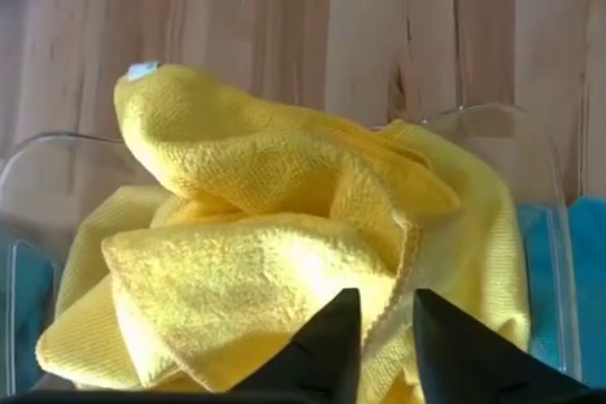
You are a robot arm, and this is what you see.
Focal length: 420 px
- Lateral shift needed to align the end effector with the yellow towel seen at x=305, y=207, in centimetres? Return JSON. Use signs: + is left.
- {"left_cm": 3.0}
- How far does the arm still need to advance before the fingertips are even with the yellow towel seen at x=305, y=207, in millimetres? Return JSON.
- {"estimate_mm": 72}
